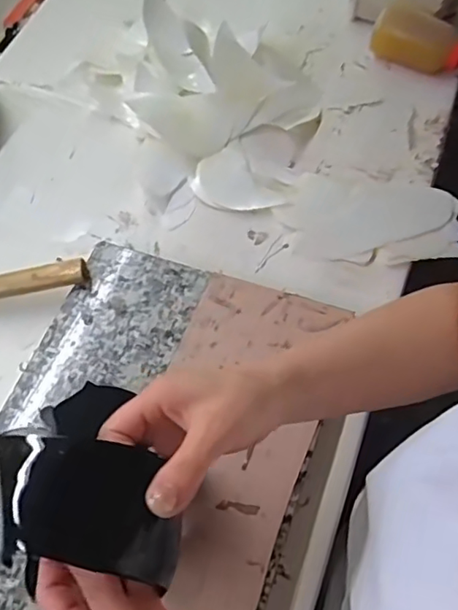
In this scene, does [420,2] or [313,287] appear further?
[420,2]

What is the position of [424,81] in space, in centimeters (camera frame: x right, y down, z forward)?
(24.9, -28.5, 72.5)

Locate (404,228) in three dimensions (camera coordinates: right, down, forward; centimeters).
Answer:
(19.1, -8.3, 61.6)

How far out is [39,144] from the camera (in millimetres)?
723

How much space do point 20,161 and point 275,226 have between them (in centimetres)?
33.2

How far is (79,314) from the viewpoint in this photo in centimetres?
56.9

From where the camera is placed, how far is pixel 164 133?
26.23 inches

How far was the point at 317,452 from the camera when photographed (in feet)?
1.624

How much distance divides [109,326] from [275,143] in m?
0.305

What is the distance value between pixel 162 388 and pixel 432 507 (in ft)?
0.550

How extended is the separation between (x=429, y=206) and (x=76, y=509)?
500 mm

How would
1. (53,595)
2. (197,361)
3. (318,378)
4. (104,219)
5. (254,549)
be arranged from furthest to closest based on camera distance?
(104,219) → (197,361) → (254,549) → (318,378) → (53,595)

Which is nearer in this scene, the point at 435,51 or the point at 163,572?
the point at 163,572

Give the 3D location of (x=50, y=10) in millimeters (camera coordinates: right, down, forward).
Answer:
(-253, -419, 830)

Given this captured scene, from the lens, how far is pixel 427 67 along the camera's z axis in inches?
28.84

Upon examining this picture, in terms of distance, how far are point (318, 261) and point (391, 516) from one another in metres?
0.323

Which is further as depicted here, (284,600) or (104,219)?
(104,219)

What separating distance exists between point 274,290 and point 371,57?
0.394m

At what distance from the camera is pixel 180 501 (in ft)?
0.999

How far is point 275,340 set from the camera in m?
0.541

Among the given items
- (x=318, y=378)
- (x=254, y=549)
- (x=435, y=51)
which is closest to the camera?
(x=318, y=378)

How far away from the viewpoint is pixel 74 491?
0.305 m

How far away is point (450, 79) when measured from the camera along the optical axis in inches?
28.24
